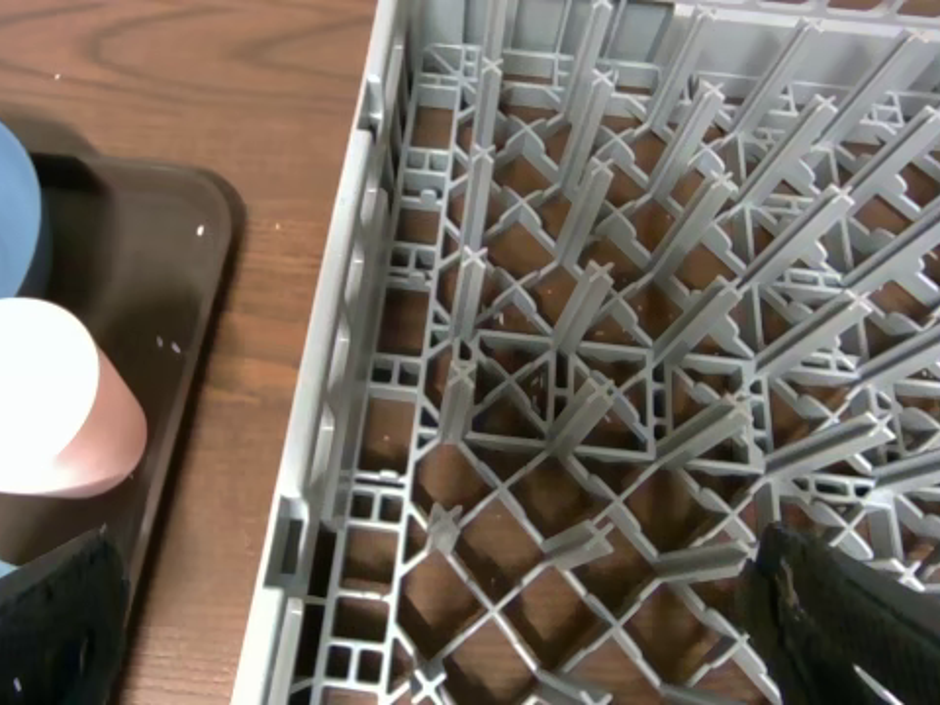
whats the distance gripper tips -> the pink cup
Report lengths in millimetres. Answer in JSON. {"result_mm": 208}
